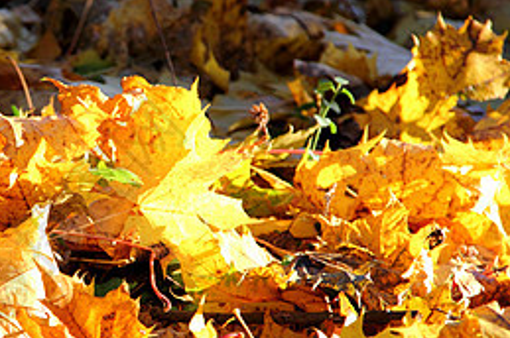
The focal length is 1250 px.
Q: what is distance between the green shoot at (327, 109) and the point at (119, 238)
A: 16.6 cm.
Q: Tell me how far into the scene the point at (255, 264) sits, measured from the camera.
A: 59.5 cm.
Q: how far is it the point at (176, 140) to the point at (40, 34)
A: 41.9 cm.
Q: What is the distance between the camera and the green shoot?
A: 69.7 cm.
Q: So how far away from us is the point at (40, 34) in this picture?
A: 99.6 cm.
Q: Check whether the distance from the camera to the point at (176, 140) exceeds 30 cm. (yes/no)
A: Yes.
